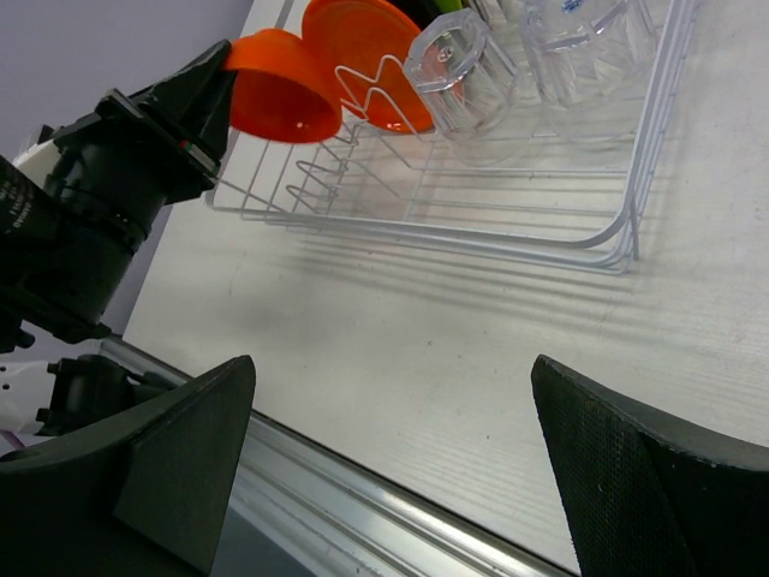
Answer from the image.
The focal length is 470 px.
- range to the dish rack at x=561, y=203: 14 inches
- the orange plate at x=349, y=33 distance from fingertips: 14 inches
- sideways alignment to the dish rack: 5 inches right
